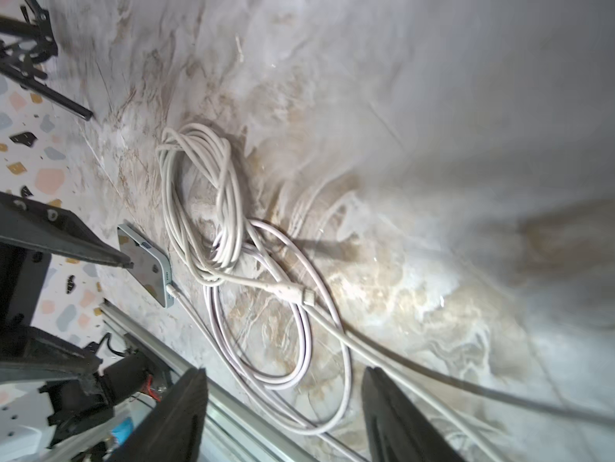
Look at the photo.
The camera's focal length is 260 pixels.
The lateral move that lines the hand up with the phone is 0.189 m to the left.
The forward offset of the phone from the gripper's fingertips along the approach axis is 0.233 m.
